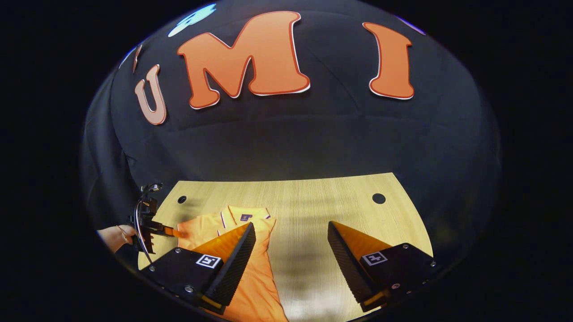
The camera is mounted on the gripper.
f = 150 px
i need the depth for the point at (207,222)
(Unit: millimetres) 413 mm
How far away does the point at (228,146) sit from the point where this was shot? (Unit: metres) 0.458 m
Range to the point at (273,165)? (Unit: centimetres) 51.1 cm
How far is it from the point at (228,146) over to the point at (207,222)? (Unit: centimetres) 31.7 cm
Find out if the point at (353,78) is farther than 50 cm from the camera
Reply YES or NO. NO
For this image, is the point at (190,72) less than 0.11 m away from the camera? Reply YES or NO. NO
